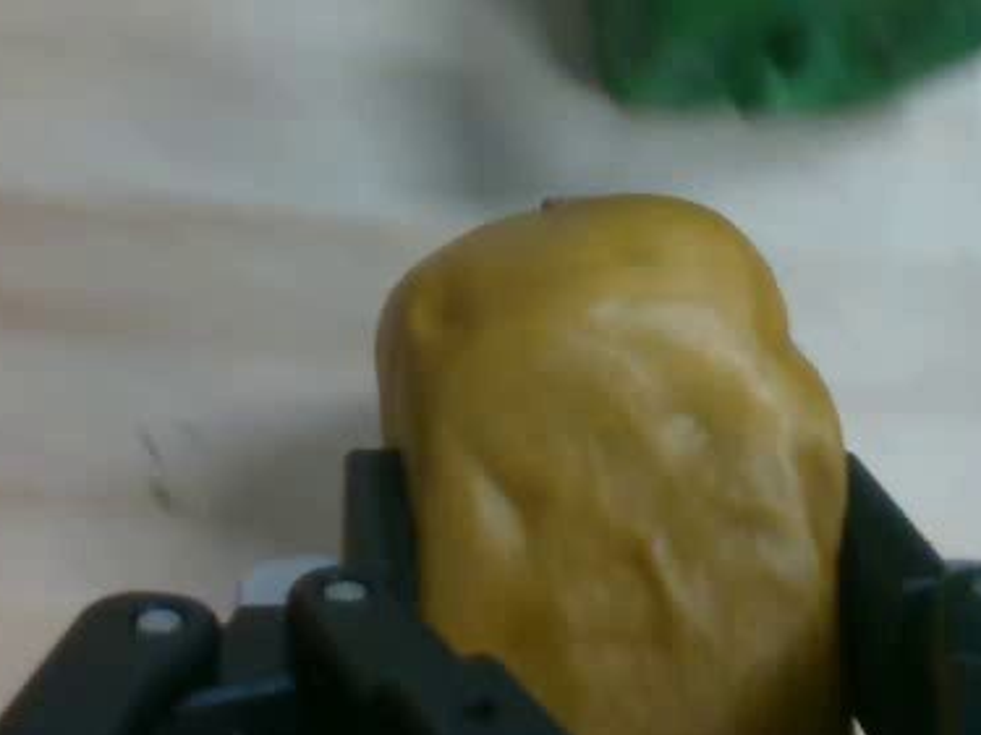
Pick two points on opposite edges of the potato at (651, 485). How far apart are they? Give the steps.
True size ~ 4.3 cm
Edges: (411, 494), (845, 479)
Apparent size = sqrt((845 - 411)**2 + (494 - 479)**2) = 434 px
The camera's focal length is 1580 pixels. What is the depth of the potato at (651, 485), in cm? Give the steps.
Depth = focal length * true size / apparent size = 1580 * 4.3 / 434 = 15.7 cm
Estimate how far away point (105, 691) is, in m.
0.120
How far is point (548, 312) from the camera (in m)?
0.162
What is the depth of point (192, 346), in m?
0.261
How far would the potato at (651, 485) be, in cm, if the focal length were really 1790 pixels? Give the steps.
Depth = focal length * true size / apparent size = 1790 * 4.3 / 434 = 17.7 cm
